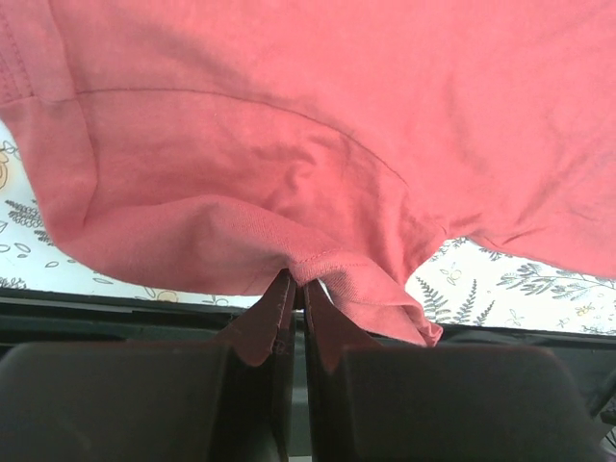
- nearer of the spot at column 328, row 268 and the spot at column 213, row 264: the spot at column 328, row 268
